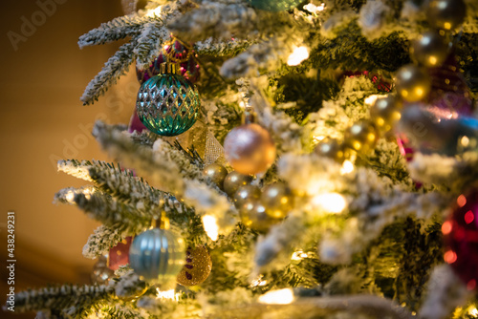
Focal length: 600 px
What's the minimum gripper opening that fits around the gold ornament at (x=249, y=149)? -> About 4.5 centimetres
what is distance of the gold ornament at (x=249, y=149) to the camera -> About 50.9 centimetres
